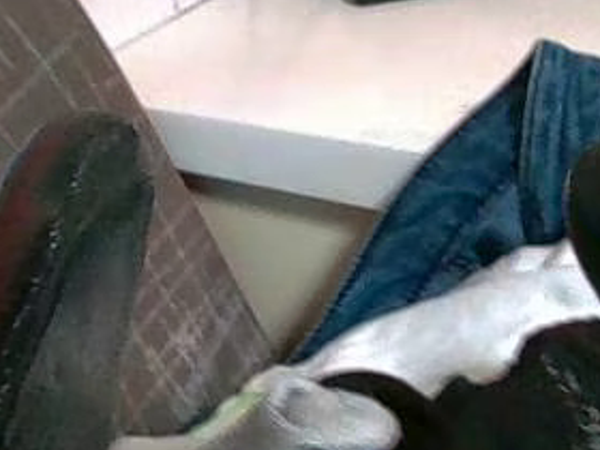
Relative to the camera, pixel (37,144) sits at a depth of 0.089 m.
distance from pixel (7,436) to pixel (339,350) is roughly 0.227 m
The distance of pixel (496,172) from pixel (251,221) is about 0.144 m.
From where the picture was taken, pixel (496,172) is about 0.337 m away.
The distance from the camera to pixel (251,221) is 0.439 m.
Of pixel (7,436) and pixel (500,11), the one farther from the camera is pixel (500,11).
